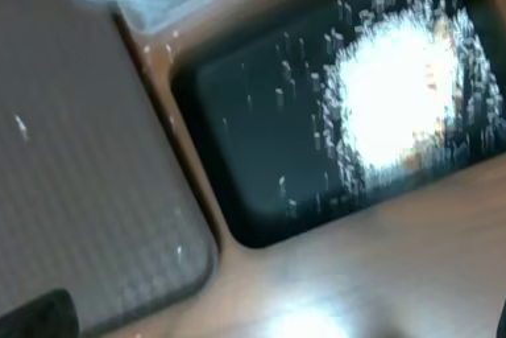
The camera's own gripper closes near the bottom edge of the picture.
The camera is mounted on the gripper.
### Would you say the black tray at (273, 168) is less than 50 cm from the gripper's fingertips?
yes

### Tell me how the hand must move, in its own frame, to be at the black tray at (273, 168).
left 1.0 cm, down 9.3 cm, forward 29.7 cm

